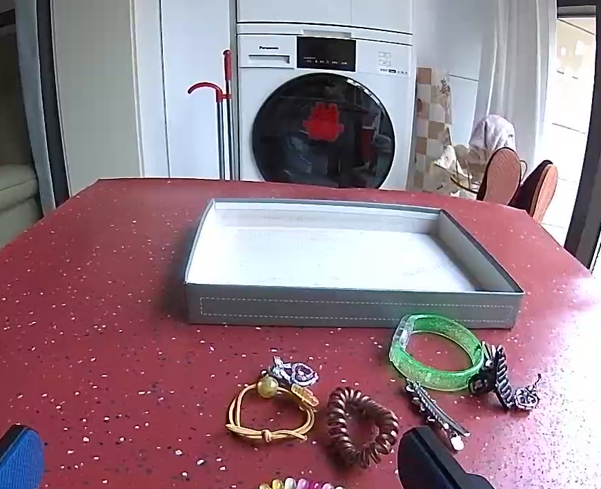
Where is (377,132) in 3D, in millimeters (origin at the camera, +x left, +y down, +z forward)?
(-275, -390, 1433)

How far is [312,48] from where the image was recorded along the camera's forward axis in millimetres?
1320

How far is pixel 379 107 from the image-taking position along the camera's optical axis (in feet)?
4.599

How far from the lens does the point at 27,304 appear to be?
0.329m

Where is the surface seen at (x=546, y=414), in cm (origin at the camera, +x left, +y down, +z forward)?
(-18.4, 11.1, 25.3)

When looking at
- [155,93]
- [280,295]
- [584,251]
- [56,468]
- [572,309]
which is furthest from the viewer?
[155,93]

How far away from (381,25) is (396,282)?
3.922 feet

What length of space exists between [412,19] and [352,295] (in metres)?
1.321

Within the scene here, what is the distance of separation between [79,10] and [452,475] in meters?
1.339

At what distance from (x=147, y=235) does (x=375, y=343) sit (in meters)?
0.300

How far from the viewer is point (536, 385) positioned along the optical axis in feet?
0.910

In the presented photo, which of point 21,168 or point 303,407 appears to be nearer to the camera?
point 303,407

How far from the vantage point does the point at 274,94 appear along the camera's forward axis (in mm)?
1383

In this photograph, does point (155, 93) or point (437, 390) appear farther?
point (155, 93)

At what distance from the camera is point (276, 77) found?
135.9 centimetres

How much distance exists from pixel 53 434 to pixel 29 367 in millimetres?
75

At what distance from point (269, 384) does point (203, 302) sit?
0.303 feet

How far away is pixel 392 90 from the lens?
4.531 ft

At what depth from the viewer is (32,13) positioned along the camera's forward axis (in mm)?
972

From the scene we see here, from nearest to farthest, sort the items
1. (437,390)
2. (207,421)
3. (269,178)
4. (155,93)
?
1. (207,421)
2. (437,390)
3. (155,93)
4. (269,178)

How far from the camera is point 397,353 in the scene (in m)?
0.289

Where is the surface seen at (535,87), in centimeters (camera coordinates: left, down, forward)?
(-74.8, -50.5, 112.7)

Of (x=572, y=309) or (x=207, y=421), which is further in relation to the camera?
(x=572, y=309)
